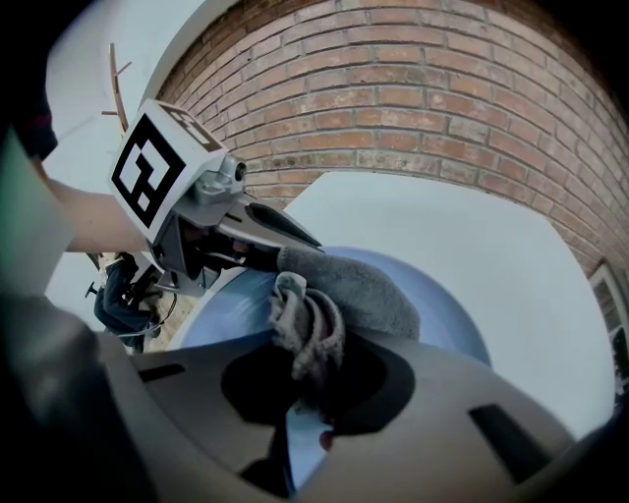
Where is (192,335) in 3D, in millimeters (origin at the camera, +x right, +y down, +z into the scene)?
(-121, 81, 104)

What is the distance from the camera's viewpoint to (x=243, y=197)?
5.20 inches

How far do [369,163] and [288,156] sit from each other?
0.28 metres

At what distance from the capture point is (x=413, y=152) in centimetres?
32.7

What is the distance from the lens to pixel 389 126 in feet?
1.00

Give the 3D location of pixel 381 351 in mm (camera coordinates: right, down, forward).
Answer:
(31, 51, 64)

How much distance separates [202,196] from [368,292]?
0.14 m

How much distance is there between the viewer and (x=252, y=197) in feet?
0.47

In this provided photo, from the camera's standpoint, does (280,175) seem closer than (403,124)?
No

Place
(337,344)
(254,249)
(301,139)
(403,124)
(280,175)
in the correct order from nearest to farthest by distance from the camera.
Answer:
(337,344)
(254,249)
(403,124)
(301,139)
(280,175)

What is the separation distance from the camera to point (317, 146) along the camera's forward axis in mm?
419

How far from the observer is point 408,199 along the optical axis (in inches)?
11.51

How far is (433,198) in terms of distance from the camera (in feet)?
0.94

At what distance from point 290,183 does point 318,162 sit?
0.504ft

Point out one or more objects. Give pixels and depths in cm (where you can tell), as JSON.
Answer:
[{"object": "bunched grey terry cloth", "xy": [364, 286], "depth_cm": 11.4}, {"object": "red brick wall", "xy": [412, 88]}]

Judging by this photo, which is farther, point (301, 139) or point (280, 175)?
point (280, 175)

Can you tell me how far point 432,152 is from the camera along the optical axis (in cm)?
30.2

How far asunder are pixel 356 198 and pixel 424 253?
0.19m
